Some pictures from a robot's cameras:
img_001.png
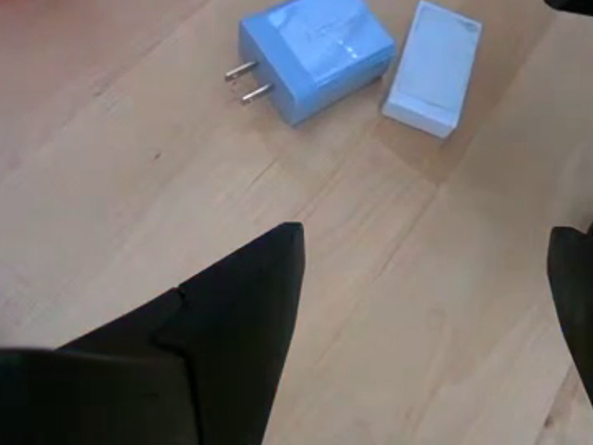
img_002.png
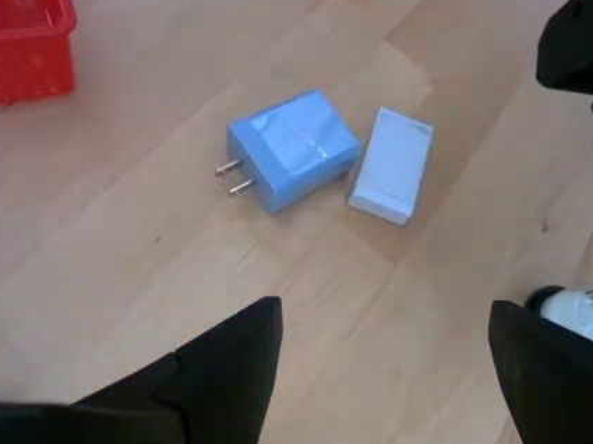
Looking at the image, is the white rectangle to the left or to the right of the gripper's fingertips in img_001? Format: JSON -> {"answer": "right"}
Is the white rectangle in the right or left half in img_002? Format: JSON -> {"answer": "right"}
